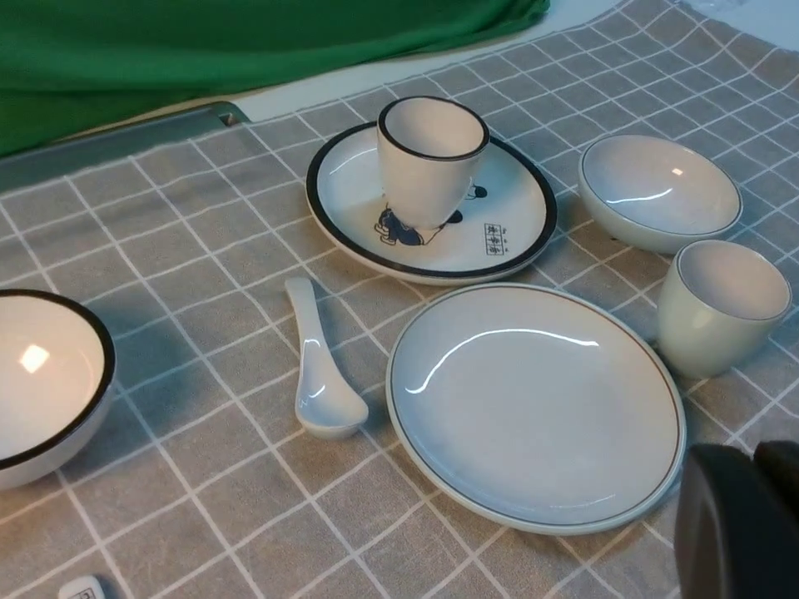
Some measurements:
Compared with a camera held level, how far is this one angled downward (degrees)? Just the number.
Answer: 46
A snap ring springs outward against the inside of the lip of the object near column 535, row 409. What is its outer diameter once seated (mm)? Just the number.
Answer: 165
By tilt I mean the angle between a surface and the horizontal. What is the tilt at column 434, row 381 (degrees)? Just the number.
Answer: 10
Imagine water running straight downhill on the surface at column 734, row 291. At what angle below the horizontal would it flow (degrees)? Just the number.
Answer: 55
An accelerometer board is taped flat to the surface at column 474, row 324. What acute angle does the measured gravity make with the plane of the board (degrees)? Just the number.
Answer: 66
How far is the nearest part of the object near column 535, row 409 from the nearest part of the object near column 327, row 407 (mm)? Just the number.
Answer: 13
